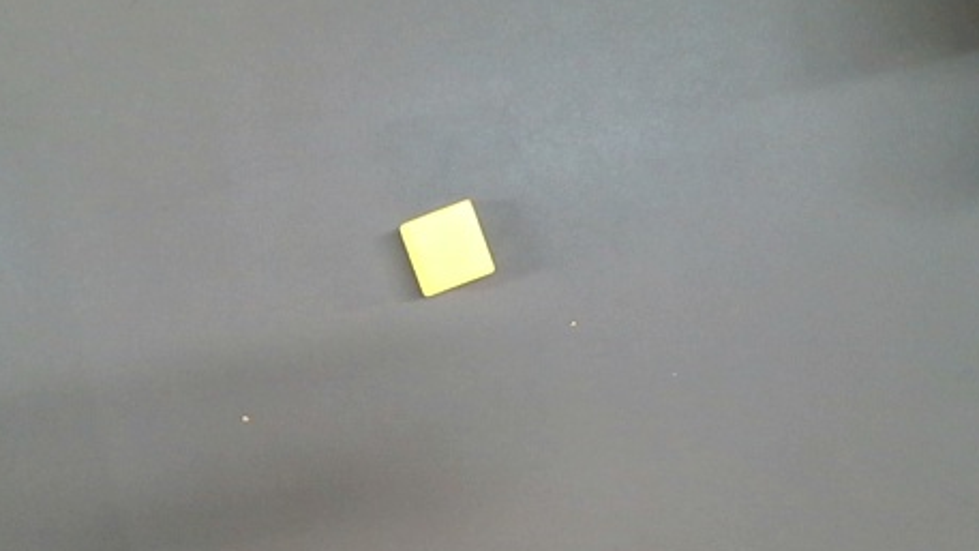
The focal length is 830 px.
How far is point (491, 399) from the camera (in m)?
0.599
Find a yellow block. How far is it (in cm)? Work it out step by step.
Pixel: (448, 249)
Edges: (434, 213), (460, 283)
Size in pixels = √((460 − 434)² + (283 − 213)²) = 75 px
True size ≈ 4.7 cm
Depth = focal length × true size / size in pixels = 830 × 4.7 / 75 = 52.0 cm
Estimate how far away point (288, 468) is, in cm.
61.1
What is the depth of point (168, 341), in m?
0.594
